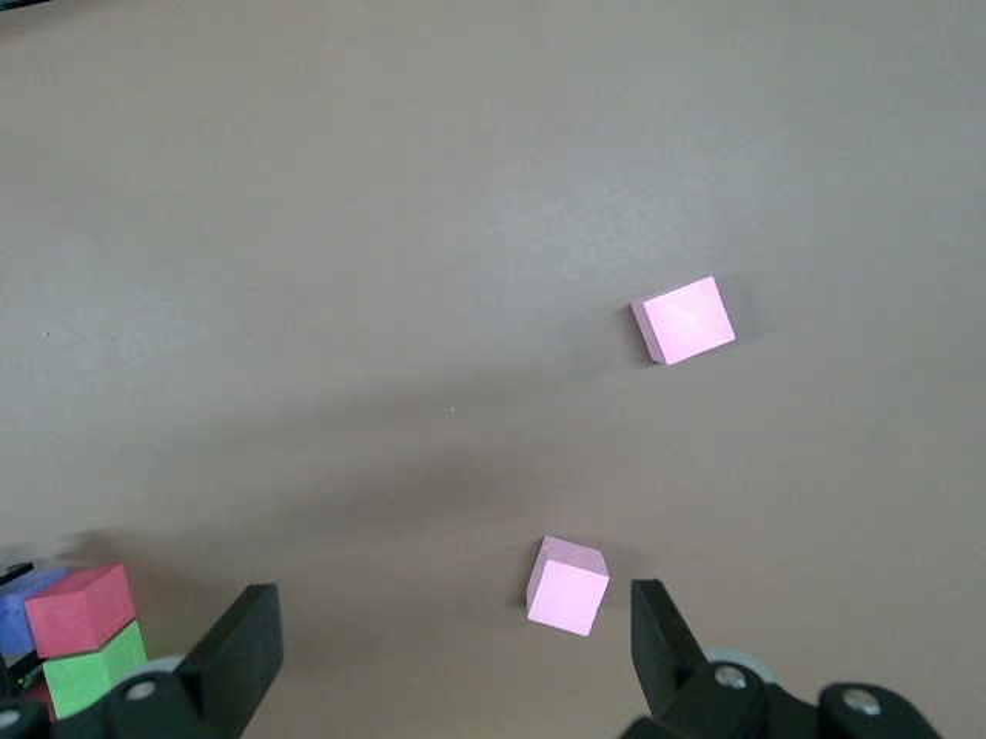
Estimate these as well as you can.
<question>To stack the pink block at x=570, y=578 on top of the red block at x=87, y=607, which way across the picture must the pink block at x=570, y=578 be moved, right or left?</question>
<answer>left</answer>
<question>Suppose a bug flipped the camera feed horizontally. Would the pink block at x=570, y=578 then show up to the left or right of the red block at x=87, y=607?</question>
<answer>left</answer>
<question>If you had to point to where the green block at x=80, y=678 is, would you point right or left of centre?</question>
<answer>left</answer>
